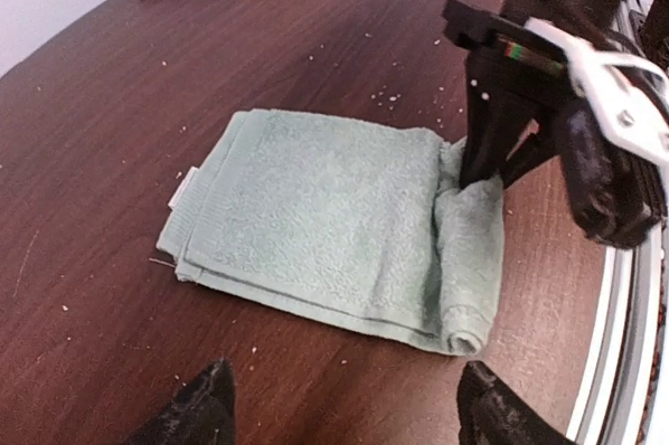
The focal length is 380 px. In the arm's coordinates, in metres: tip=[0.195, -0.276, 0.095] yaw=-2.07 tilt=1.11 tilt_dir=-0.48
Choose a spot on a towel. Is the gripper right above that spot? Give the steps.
Towel: at (339, 221)
Going straight down, the gripper lands at: (352, 410)
Offset right in the picture ≈ -0.007 m
Offset up in the picture ≈ 0.098 m
Picture right, in the arm's axes = (cos(yaw), sin(yaw)) = (cos(-2.07), sin(-2.07)) = (-0.479, -0.878)
Picture up, in the arm's axes = (-sin(yaw), cos(yaw)) = (0.878, -0.479)
Move = offset right * picture right + offset up * picture up = -0.007 * (-0.479, -0.878) + 0.098 * (0.878, -0.479) = (0.089, -0.041) m
New position = tip + move = (0.195, -0.276) + (0.089, -0.041) = (0.284, -0.317) m
Distance to move = sqrt(0.089^2 + (-0.041)^2) = 0.098 m
Lined up (within 0.02 m)? 0.098 >= 0.02, so no
